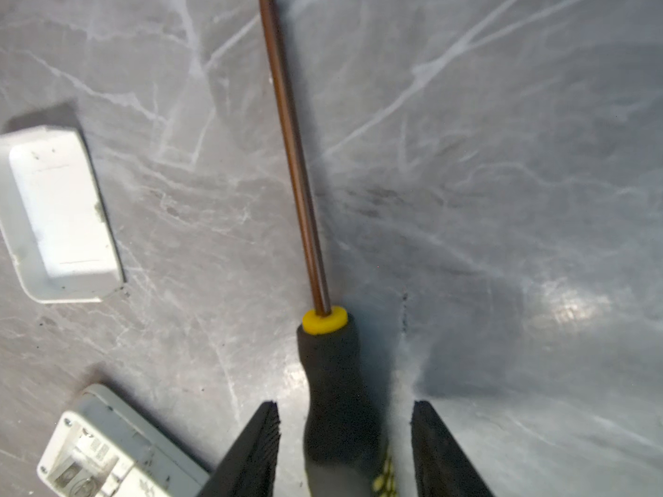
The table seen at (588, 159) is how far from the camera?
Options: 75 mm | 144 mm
75 mm
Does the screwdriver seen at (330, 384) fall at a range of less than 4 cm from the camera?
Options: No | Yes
No
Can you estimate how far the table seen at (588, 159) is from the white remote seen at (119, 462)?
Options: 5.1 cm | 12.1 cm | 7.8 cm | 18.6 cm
18.6 cm
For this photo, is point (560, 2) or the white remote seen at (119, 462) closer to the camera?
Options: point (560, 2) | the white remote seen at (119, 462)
point (560, 2)
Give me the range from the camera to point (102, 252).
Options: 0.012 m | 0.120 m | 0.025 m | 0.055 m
0.120 m
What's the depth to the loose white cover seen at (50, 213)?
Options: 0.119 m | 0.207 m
0.119 m
